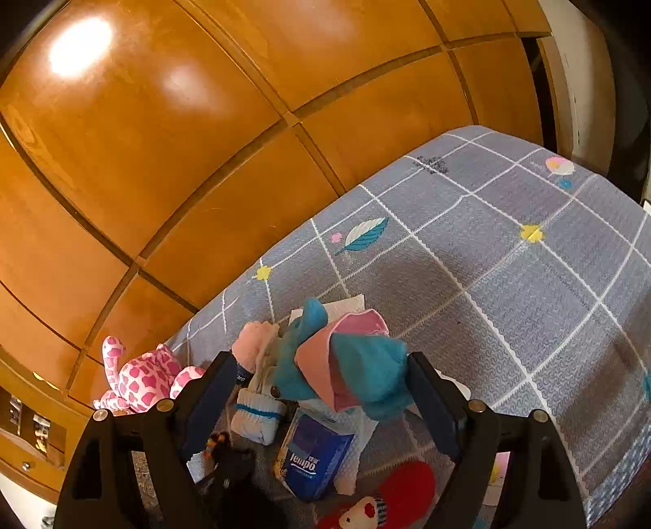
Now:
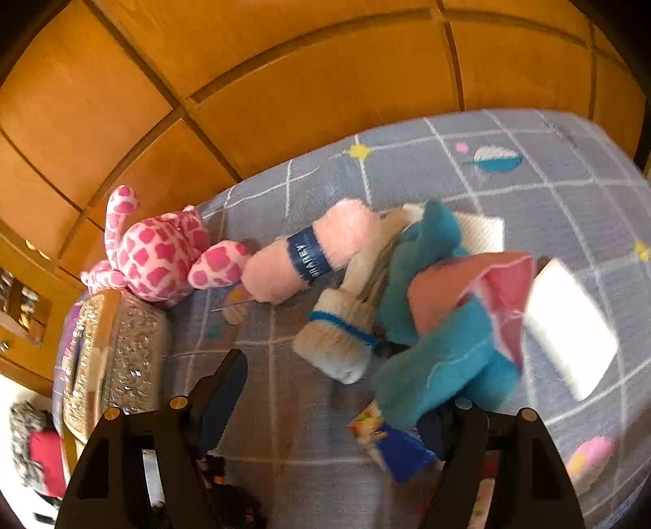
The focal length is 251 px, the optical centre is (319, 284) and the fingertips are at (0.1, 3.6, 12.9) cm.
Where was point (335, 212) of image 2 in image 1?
[243, 334]
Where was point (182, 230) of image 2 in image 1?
[159, 363]
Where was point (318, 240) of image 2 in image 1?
[236, 357]
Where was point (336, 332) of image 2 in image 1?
[247, 415]
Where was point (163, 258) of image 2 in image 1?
[149, 386]
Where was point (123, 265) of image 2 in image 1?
[124, 394]
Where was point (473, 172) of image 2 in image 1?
[344, 258]
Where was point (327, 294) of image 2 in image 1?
[241, 392]
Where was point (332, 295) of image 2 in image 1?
[242, 392]
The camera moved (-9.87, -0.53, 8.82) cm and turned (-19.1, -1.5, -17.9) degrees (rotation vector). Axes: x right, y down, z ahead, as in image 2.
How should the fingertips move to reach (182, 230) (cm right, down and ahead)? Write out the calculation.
Same point in image 1: (159, 363)
Lens distortion: too large to triangulate
Depth by eye ≈ 25.9 cm
Right of the camera ≈ -16.2 cm
Down from the camera ≈ -6.3 cm
Offset = (right, down, depth) − fingertips = (-16.2, -6.3, 25.9) − (0.1, 3.6, 12.9) = (-16.3, -9.9, 13.0) cm
Would the fingertips close on that exact spot? no
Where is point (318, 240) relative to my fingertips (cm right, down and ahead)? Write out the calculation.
Same point in image 1: (236, 357)
Lens distortion: too large to triangulate
Depth by eye ≈ 19.9 cm
Right of the camera = (x − centre x) × depth / focal length = (318 − 319) × 19.9 / 251 = -0.1 cm
Down from the camera = (y − centre y) × depth / focal length = (240 − 284) × 19.9 / 251 = -3.5 cm
Offset = (right, down, depth) − fingertips = (-0.1, -3.5, 19.9) − (0.1, 3.6, 12.9) = (-0.2, -7.1, 7.0) cm
Would the fingertips close on that exact spot? no
